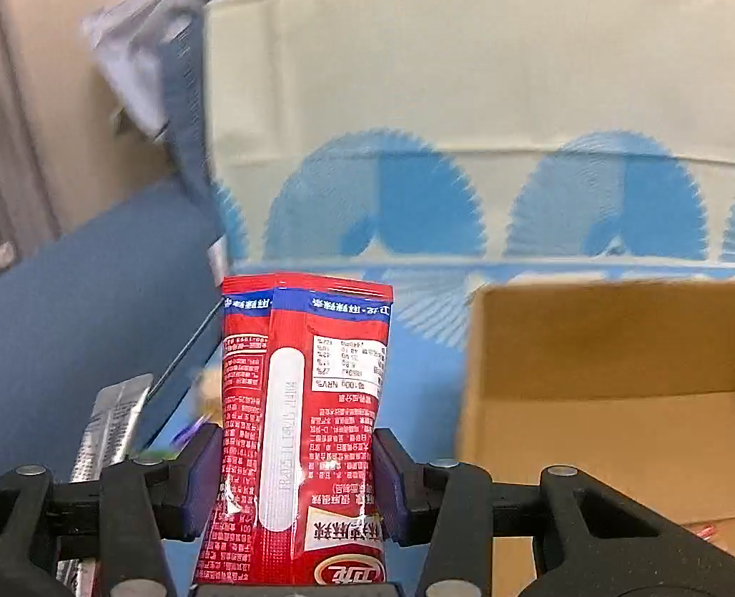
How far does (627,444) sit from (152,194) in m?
0.62

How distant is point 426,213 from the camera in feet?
2.10

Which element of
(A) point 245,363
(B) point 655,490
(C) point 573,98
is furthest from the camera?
(C) point 573,98

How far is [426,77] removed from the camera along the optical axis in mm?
598

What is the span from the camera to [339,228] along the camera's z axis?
2.174 feet

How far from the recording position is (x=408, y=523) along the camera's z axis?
0.10 m

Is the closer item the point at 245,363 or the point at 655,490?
the point at 245,363

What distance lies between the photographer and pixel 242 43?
0.62 meters

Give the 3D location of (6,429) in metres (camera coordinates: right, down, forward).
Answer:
(-0.247, 0.091, 0.300)

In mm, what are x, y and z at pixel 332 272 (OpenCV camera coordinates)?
(-44, -33, 680)

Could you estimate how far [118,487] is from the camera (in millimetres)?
80

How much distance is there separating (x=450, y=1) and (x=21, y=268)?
22.28 inches

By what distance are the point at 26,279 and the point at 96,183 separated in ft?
1.90

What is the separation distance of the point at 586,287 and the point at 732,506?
0.19 m

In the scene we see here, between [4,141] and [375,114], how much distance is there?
69.7 centimetres

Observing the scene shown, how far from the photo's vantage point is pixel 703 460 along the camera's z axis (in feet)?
1.06

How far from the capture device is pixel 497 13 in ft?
1.85

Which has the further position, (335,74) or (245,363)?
(335,74)

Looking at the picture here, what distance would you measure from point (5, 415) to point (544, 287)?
0.39 meters

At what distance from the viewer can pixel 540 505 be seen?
87 mm

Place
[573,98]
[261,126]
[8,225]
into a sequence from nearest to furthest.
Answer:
[573,98]
[261,126]
[8,225]

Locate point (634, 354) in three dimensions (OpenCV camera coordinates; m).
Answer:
(0.209, 0.041, 0.378)

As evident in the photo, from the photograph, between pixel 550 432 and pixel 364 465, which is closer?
pixel 364 465
